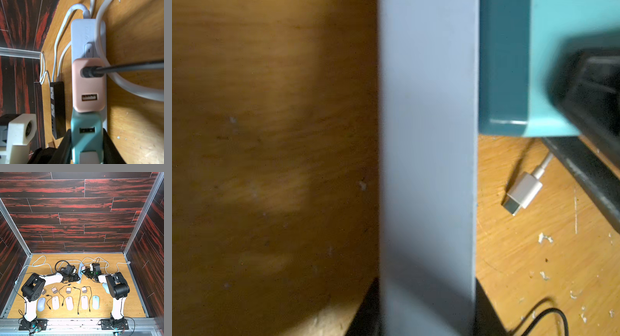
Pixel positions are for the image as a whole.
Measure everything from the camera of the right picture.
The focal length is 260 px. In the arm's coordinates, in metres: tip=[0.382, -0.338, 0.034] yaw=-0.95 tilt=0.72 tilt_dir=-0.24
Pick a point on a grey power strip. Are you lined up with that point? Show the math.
Grey power strip: at (426, 108)
Where the gripper would land if lowered vertically: (394, 265)
Gap right in the picture ≈ -0.014 m (measured parallel to the ground, though from here the point appears right of the landing spot)
Gap up in the picture ≈ 0.059 m
Picture right, in the arm's axes = (cos(yaw), sin(yaw)) = (cos(-0.95), sin(-0.95)) = (0.582, -0.813)
Picture up, in the arm's axes = (-sin(yaw), cos(yaw)) = (0.813, 0.582)
Move = gap right × picture right + gap up × picture up = -0.014 × (0.582, -0.813) + 0.059 × (0.813, 0.582) = (0.040, 0.046) m
Target = tip + move = (0.382, -0.338) + (0.040, 0.046) = (0.422, -0.292) m
Length of the move = √(0.040² + 0.046²) = 0.061 m
Lined up (within 0.02 m)? 0.061 ≥ 0.02, so no
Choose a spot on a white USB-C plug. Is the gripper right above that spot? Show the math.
White USB-C plug: at (524, 193)
Where the gripper would land if lowered vertically: (394, 265)
Gap right in the picture ≈ 0.077 m
Gap up in the picture ≈ 0.022 m
Picture right, in the arm's axes = (cos(yaw), sin(yaw)) = (cos(-0.95), sin(-0.95)) = (0.582, -0.813)
Picture up, in the arm's axes = (-sin(yaw), cos(yaw)) = (0.813, 0.582)
Move = gap right × picture right + gap up × picture up = 0.077 × (0.582, -0.813) + 0.022 × (0.813, 0.582) = (0.063, -0.050) m
Target = tip + move = (0.382, -0.338) + (0.063, -0.050) = (0.445, -0.388) m
Length of the move = √(0.063² + (-0.050)²) = 0.080 m
Lined up (within 0.02 m)? 0.080 ≥ 0.02, so no
